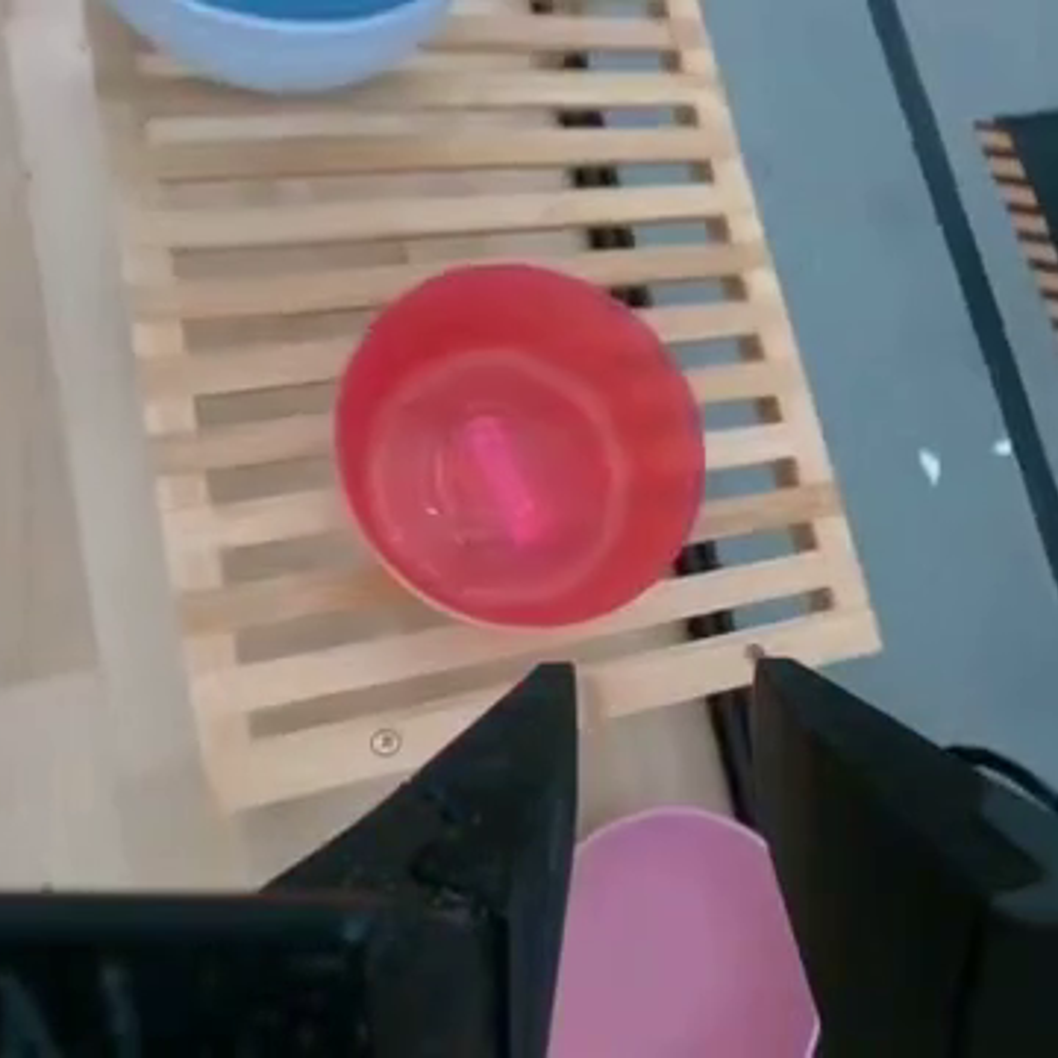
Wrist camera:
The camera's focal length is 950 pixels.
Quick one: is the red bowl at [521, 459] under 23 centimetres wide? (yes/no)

Yes

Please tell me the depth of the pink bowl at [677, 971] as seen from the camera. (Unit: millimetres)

Around 481 millimetres.

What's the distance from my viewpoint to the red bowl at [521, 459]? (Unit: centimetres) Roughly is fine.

Roughly 34 centimetres from the viewpoint.

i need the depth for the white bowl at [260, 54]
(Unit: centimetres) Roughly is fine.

28 centimetres from the camera.

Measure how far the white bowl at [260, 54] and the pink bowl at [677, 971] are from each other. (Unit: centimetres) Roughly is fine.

Straight line: 44 centimetres.

